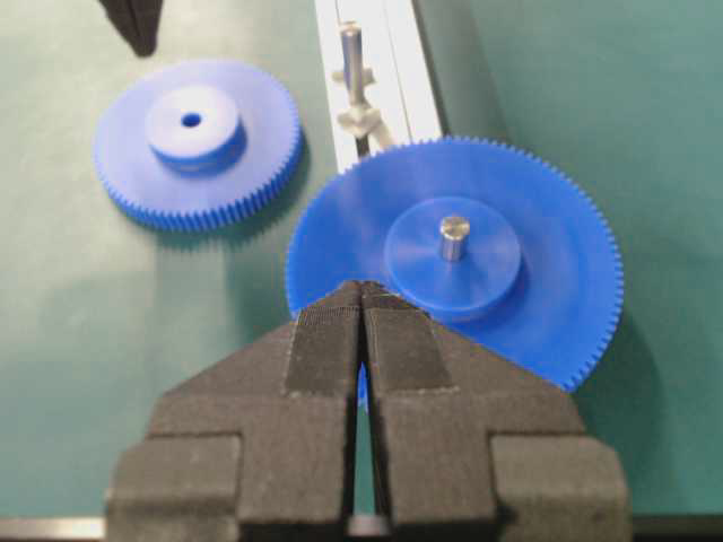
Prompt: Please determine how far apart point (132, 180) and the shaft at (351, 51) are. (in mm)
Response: About 141mm, straight-line.

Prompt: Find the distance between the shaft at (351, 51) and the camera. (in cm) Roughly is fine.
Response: Roughly 39cm from the viewpoint.

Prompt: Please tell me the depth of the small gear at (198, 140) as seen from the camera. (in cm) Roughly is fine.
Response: Maybe 41cm.

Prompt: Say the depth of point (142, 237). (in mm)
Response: Around 411mm.

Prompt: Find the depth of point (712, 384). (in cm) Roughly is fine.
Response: Maybe 35cm.

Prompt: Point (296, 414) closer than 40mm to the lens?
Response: no

